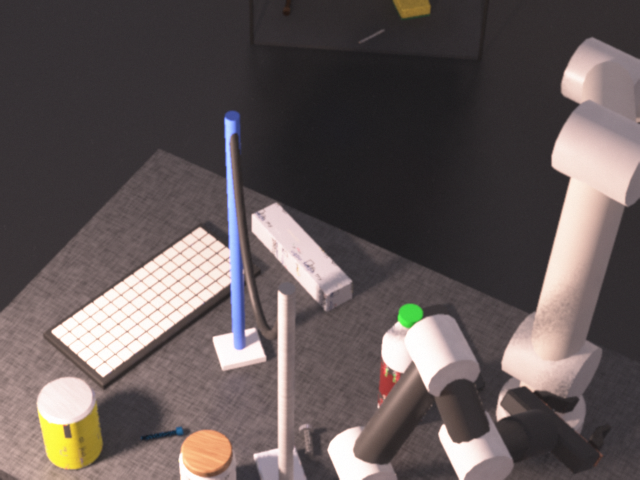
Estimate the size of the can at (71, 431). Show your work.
Physical size ≈ 12.5 cm
Edge pixels: (62, 378), (78, 468)
Apparent size = √((78 − 62)² + (468 − 378)²) = 91 px
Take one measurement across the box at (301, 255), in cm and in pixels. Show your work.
Physical size ≈ 5.4 cm
Edge pixels: (288, 268), (315, 243)
Apparent size = √((315 − 288)² + (268 − 243)²) = 37 px
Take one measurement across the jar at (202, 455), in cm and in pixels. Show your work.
Physical size ≈ 6.6 cm
Edge pixels: (181, 455), (234, 455)
Apparent size = 234 − 181 = 53 px
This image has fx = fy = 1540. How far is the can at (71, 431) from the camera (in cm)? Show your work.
Distance = focal length × physical size ÷ apparent size = 1540 × 12.5 ÷ 91 = 211.5 cm
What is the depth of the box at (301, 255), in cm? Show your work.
Distance = focal length × physical size ÷ apparent size = 1540 × 5.4 ÷ 37 = 224.8 cm
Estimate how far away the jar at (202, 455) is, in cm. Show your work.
Distance = focal length × physical size ÷ apparent size = 1540 × 6.6 ÷ 53 = 191.8 cm
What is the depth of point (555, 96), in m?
3.43
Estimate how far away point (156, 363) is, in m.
2.14
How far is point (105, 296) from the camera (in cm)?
219.8
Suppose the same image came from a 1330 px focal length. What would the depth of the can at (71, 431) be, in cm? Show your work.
Distance = focal length × physical size ÷ apparent size = 1330 × 12.5 ÷ 91 = 182.7 cm
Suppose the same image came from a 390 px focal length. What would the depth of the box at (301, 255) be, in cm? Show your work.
Distance = focal length × physical size ÷ apparent size = 390 × 5.4 ÷ 37 = 56.9 cm
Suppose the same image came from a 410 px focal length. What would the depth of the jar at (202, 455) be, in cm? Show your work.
Distance = focal length × physical size ÷ apparent size = 410 × 6.6 ÷ 53 = 51.1 cm
